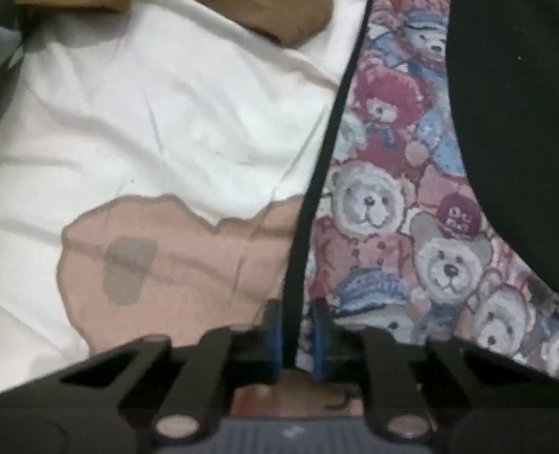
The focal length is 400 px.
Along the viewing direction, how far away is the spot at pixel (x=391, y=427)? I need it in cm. 5.9 cm
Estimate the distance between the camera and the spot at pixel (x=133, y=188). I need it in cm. 16.6 cm
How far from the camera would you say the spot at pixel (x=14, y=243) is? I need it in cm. 15.0 cm
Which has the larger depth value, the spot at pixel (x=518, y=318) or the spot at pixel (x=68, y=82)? The spot at pixel (x=518, y=318)
